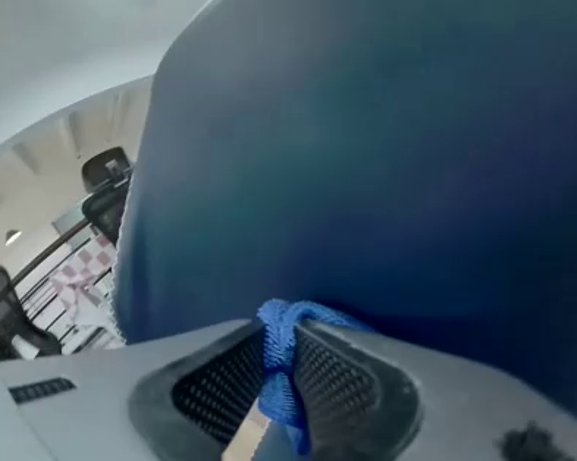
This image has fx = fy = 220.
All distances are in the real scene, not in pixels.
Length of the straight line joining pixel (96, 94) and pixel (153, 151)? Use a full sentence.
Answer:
The real-world distance between pixel (96, 94) and pixel (153, 151) is approximately 120.4 in.
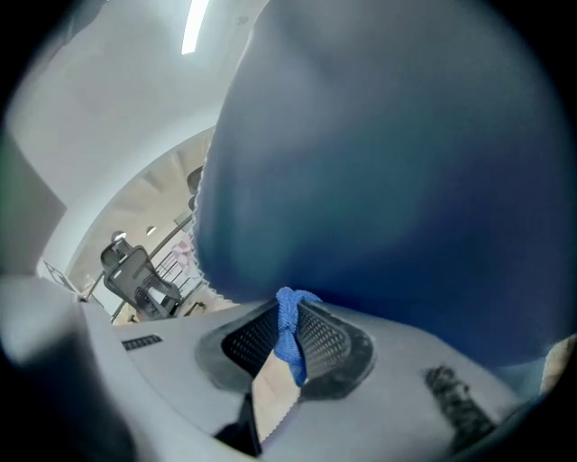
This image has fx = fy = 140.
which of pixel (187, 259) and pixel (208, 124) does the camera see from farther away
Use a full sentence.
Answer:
Looking at pixel (187, 259) and pixel (208, 124), the one further back is pixel (208, 124).
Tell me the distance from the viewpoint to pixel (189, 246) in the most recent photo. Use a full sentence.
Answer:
Relative to the camera, pixel (189, 246) in the most recent photo sits at a depth of 45.7 in.
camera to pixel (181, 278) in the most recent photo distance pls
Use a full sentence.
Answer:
The estimated depth of pixel (181, 278) in the most recent photo from the camera is 81.3 in.
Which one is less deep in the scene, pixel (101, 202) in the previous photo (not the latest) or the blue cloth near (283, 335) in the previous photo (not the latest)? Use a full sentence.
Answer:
Of pixel (101, 202) in the previous photo (not the latest) and the blue cloth near (283, 335) in the previous photo (not the latest), the lower depth value goes to the blue cloth near (283, 335) in the previous photo (not the latest).
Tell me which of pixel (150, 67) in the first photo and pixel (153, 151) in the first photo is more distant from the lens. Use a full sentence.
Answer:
Between pixel (150, 67) in the first photo and pixel (153, 151) in the first photo, the object deeper in the scene is pixel (150, 67) in the first photo.
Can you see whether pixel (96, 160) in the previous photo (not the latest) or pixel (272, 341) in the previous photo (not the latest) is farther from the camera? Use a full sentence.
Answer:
Between pixel (272, 341) in the previous photo (not the latest) and pixel (96, 160) in the previous photo (not the latest), the one that lies farther from the camera is pixel (96, 160) in the previous photo (not the latest).
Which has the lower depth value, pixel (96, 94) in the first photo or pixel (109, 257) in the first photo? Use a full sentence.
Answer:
Comparing pixel (96, 94) in the first photo and pixel (109, 257) in the first photo, the smaller distance from the camera belongs to pixel (109, 257) in the first photo.
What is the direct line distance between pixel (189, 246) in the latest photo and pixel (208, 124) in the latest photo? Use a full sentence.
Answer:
Pixel (189, 246) in the latest photo and pixel (208, 124) in the latest photo sit about 96.7 in from each other.
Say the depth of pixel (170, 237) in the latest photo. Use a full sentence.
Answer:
Pixel (170, 237) in the latest photo is at a depth of 71.6 in.
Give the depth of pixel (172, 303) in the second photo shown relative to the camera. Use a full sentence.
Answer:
Judging by eye, pixel (172, 303) in the second photo shown is 39.3 in from the camera.
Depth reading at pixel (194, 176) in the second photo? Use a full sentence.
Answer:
In camera coordinates, pixel (194, 176) in the second photo has a depth of 38.6 in.
